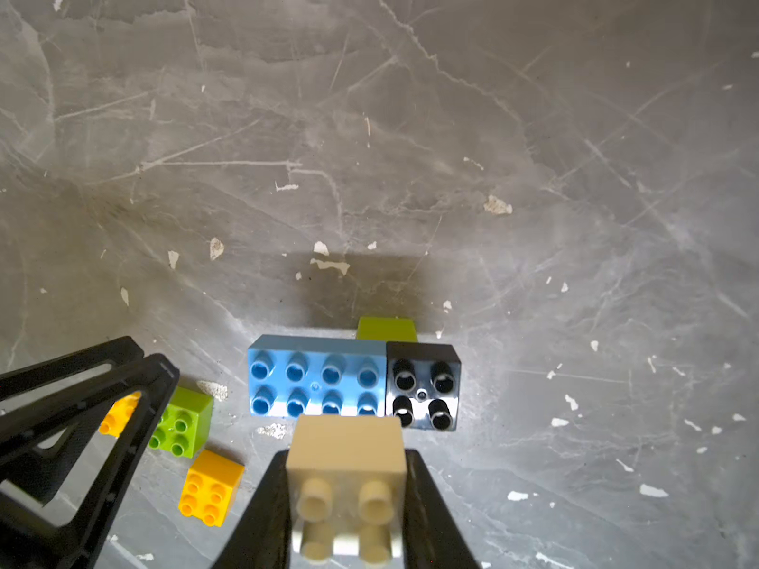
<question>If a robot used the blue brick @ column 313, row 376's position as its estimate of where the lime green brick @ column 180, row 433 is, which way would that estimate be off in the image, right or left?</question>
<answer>right</answer>
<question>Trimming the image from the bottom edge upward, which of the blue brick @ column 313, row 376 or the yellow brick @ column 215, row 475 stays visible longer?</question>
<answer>the blue brick</answer>
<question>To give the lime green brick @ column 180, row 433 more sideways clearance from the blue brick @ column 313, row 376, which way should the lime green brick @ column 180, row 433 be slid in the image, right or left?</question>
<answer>left</answer>
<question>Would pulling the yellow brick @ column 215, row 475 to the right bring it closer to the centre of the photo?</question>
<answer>yes</answer>
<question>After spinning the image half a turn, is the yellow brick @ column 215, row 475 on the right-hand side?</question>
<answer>yes</answer>
